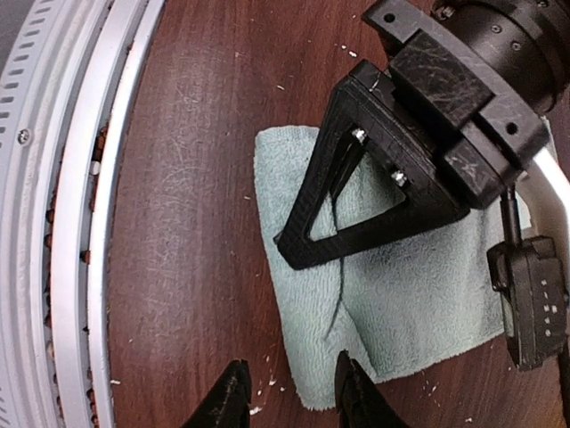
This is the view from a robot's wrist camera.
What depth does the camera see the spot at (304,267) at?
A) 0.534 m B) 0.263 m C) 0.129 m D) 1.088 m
C
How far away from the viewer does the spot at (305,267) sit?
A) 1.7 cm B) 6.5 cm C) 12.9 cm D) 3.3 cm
C
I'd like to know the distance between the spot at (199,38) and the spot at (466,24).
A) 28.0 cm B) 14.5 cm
B
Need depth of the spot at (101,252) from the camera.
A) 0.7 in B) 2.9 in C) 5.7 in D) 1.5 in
C
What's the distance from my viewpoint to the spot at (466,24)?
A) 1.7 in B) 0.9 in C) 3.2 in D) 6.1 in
C
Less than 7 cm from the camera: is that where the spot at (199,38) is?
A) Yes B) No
B
